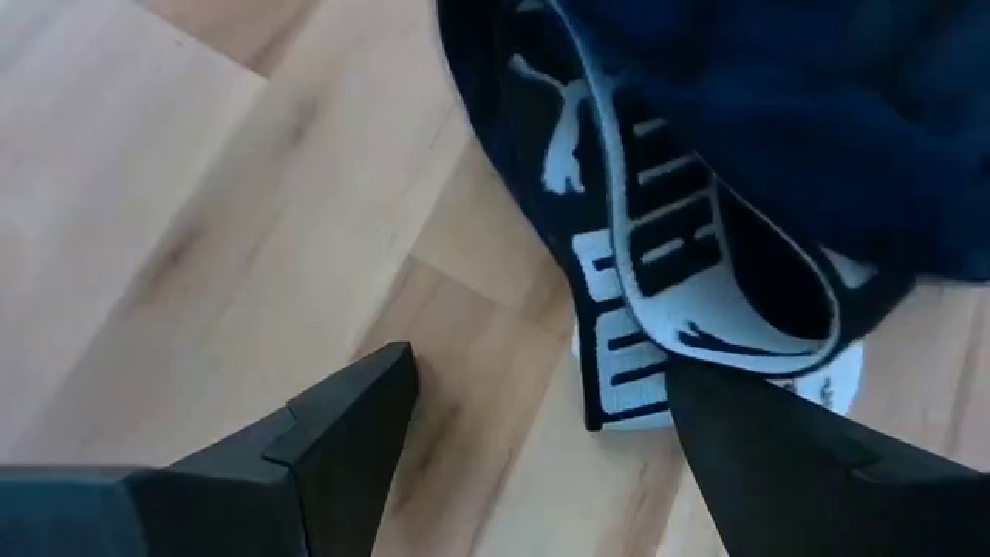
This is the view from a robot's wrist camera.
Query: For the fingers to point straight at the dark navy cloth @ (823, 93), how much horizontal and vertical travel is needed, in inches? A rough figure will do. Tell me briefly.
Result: 1 inch right and 2 inches up, then it's aligned.
